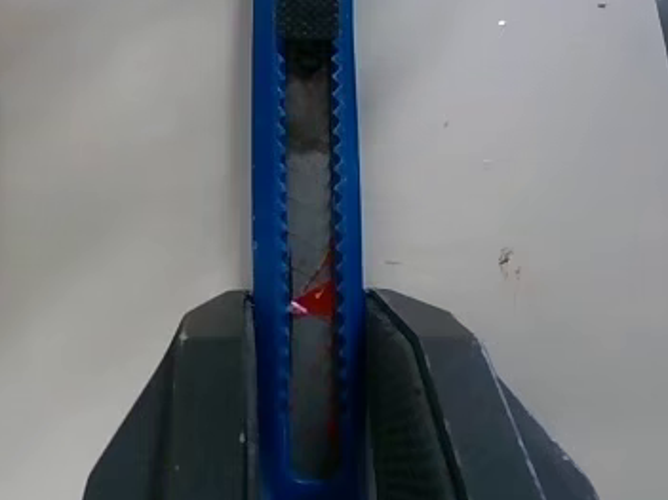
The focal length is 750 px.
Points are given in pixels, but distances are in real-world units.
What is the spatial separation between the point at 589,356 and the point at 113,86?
79 mm

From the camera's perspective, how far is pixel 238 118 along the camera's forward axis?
4.36 inches

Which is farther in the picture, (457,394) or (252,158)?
(252,158)

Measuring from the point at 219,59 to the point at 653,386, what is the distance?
0.253ft

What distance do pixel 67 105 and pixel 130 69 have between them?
11mm

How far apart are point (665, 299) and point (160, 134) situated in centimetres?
7.5

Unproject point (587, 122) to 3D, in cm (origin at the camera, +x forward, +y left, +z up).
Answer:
(11.7, -3.7, 1.9)

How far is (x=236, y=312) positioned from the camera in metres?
0.09

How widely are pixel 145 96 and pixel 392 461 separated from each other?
0.07 metres

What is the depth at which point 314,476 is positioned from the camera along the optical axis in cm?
9.1

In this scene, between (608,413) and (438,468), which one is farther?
(608,413)

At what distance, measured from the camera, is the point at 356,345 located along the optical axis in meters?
0.10

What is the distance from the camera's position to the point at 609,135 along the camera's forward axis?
0.382 feet

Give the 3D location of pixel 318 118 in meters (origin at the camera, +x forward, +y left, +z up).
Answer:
(0.109, 0.002, 0.019)

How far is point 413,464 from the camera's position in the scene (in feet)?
0.23

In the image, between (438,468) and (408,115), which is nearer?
(438,468)

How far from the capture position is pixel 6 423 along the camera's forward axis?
0.313 ft

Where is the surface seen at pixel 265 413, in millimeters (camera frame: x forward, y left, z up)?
(92, 9, -20)

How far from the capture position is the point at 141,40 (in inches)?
4.49

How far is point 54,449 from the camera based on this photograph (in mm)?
95
